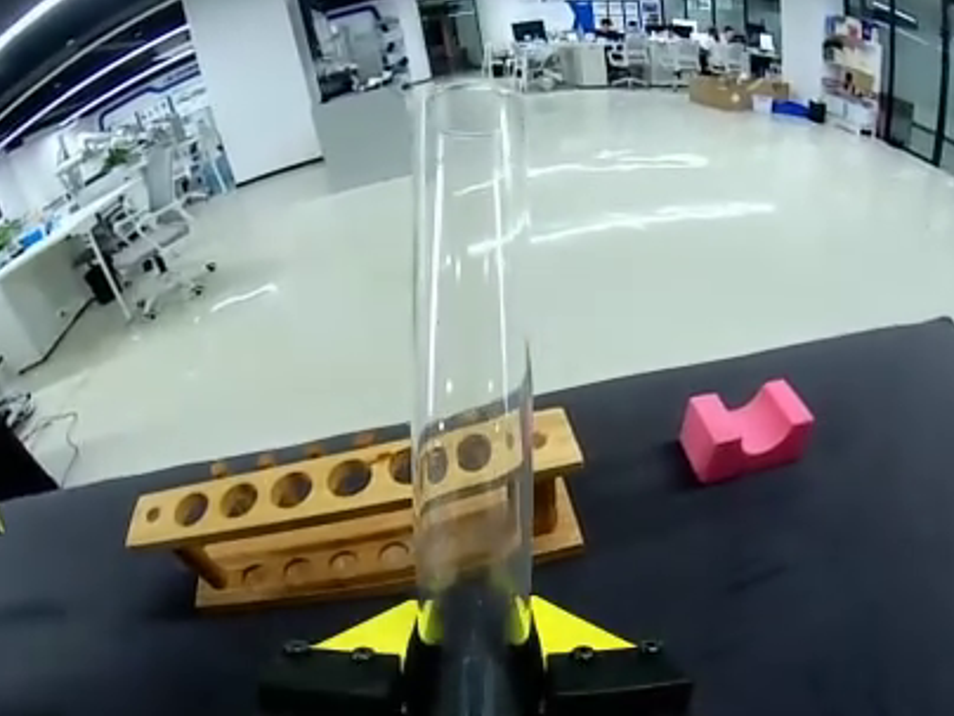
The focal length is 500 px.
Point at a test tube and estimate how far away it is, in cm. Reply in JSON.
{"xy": [468, 428], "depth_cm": 9.7}
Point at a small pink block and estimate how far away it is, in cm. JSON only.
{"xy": [752, 438], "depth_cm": 28.8}
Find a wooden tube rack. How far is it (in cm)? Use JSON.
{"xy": [343, 509], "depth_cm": 21.2}
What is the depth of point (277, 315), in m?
2.168
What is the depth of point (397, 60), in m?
4.848
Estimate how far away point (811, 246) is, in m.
2.154
